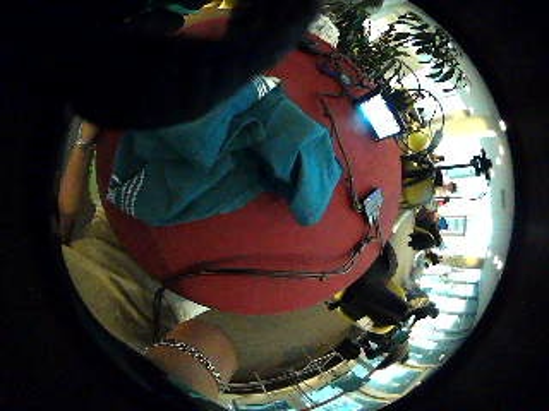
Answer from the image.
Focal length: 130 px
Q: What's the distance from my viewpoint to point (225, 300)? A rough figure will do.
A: 15 cm.
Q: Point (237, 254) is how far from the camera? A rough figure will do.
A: 16 cm.
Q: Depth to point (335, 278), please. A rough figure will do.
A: 23 cm.
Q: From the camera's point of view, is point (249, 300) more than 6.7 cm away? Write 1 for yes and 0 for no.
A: 1
